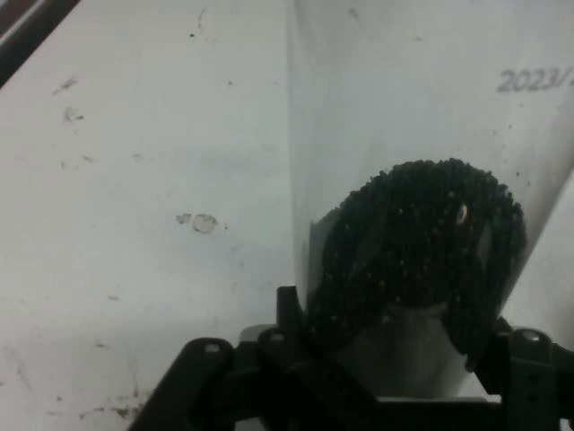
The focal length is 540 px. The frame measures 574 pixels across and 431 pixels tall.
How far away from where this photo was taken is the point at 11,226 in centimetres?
26.5

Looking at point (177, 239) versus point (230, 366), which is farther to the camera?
point (177, 239)

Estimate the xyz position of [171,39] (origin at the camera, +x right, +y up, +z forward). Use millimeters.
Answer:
(-84, 128, 397)

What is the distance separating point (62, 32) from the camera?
403 mm

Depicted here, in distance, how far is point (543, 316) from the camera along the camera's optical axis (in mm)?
226

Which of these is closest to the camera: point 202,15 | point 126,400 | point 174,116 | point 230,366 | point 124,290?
point 230,366

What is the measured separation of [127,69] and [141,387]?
235mm

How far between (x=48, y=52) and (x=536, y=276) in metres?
0.341

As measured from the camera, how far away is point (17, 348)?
0.713 ft

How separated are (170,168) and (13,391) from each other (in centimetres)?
13.4

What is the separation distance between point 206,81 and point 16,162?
0.126 meters

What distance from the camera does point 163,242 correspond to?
0.257 m

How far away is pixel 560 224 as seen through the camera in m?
0.264

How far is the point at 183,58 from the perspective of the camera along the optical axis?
37.7cm

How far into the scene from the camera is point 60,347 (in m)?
0.218

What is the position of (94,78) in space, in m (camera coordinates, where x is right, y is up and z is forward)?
(-0.127, 0.090, 0.359)

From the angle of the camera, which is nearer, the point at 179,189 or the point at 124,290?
the point at 124,290
